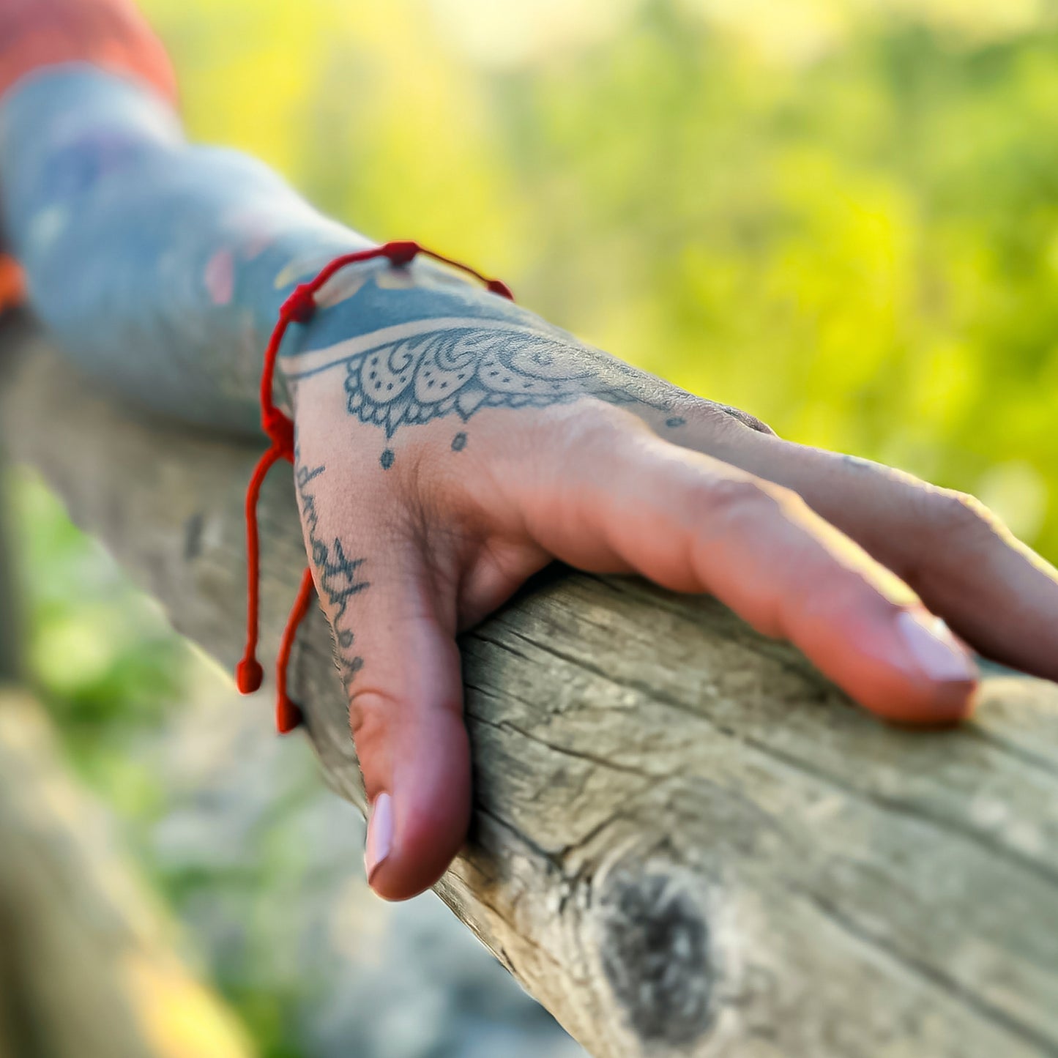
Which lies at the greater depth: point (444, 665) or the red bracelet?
The red bracelet.

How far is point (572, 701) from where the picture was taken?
23.7 cm.

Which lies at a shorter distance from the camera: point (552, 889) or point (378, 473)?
Point (552, 889).

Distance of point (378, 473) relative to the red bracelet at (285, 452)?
4.4 cm.

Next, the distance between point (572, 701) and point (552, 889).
3.0 cm.

